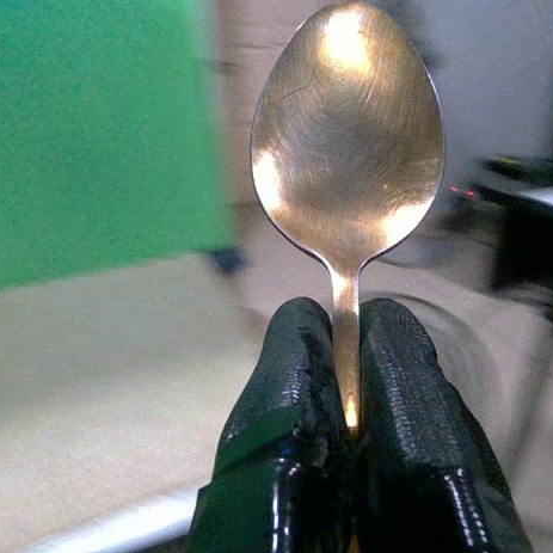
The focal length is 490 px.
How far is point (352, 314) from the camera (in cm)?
10.2
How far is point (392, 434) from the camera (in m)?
0.062
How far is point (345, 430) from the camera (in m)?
0.072
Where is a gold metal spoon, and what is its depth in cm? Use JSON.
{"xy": [348, 130], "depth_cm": 11.6}
